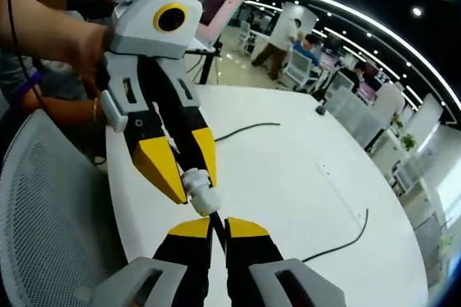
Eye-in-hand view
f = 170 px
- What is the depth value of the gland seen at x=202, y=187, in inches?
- around 4.3 inches
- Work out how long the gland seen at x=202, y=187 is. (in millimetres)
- around 33 millimetres
